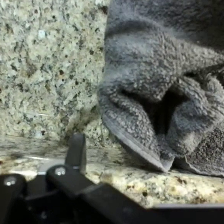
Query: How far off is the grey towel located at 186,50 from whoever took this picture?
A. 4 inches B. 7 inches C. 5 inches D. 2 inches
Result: B
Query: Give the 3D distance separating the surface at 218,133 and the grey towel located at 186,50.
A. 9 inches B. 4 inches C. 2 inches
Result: B
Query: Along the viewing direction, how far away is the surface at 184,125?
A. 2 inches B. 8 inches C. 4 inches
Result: B
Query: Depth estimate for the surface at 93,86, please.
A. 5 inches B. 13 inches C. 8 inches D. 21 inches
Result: B
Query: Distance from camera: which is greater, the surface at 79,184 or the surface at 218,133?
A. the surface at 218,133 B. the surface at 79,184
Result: A
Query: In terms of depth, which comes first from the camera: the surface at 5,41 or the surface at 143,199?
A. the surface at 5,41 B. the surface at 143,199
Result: B
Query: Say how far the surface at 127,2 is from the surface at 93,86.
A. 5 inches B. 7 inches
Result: A
